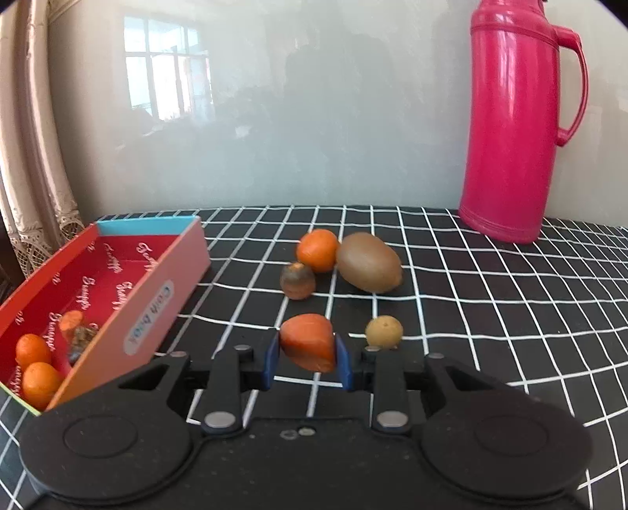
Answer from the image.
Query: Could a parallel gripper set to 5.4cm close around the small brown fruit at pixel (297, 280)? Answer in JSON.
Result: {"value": true}
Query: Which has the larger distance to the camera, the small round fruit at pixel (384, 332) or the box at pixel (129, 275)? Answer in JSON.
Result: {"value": "box"}
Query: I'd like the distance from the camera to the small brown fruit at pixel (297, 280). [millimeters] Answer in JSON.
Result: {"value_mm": 251}
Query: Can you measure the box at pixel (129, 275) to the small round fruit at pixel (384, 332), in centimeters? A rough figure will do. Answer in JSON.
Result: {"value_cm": 29}
